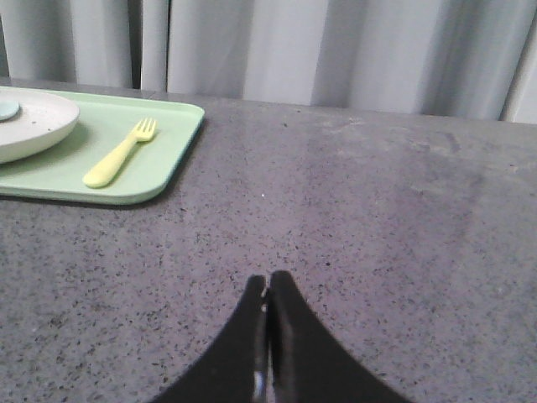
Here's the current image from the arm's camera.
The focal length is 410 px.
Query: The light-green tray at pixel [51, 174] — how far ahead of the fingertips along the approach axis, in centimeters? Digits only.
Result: 25.0
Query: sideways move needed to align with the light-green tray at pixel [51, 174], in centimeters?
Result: left: 19.4
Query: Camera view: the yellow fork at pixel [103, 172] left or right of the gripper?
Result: left
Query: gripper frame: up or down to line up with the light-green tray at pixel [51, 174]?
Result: down
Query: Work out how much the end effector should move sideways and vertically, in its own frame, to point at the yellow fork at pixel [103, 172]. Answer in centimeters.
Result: left: 14.7 / down: 4.1
